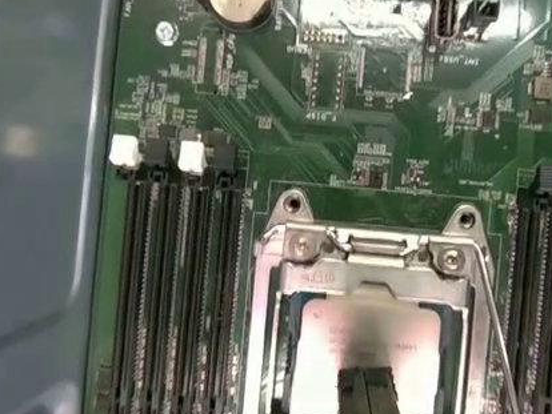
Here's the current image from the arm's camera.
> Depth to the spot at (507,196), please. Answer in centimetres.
Its depth is about 16.2 centimetres.
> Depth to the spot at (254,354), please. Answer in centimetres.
Its depth is about 17.4 centimetres.
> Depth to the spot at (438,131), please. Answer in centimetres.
Its depth is about 16.4 centimetres.
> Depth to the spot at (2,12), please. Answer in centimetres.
Its depth is about 12.5 centimetres.
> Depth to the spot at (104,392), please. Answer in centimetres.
Its depth is about 18.1 centimetres.
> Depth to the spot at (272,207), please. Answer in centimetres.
Its depth is about 17.2 centimetres.
